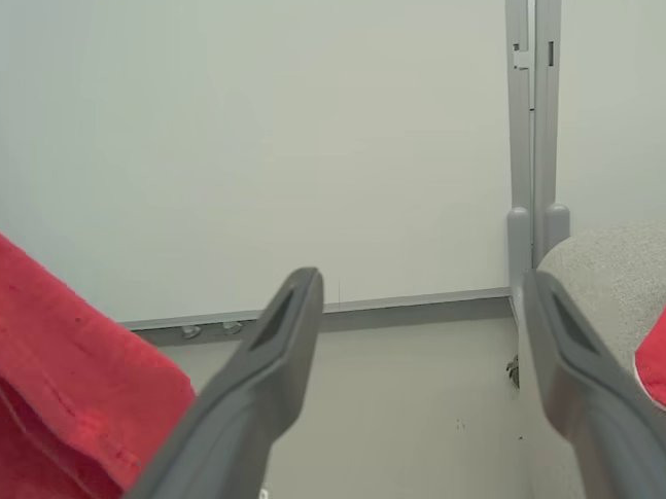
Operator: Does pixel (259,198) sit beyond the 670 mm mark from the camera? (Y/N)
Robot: Y.
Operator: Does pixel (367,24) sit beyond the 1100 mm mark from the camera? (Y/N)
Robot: N.
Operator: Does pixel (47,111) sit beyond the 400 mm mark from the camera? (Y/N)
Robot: Y.
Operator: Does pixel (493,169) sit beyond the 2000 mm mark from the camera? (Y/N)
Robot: N.
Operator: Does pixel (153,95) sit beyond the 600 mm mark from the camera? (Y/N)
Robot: Y.
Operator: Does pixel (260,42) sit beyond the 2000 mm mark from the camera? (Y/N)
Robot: N.
